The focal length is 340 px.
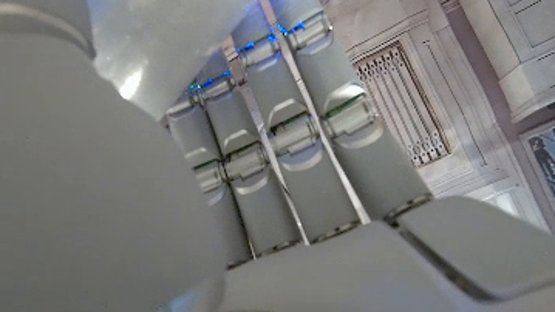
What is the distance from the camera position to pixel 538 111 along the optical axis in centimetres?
55.5

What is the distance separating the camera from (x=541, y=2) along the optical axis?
548mm

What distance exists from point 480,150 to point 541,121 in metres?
0.084

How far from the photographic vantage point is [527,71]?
1.821 feet

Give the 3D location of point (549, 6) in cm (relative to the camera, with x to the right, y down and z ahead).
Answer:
(37.7, -19.4, 54.6)

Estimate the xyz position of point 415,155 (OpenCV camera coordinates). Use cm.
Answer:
(21.3, -0.1, 58.3)

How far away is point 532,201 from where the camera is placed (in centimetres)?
55.4

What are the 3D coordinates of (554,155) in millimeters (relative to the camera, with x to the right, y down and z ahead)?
(386, -1, 549)

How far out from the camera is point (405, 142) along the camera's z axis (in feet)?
1.922

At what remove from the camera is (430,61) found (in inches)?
22.76

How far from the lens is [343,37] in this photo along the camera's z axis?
0.602 meters

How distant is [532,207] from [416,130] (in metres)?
0.183

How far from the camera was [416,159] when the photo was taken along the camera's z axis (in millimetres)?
582

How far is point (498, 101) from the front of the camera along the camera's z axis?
56.4 cm
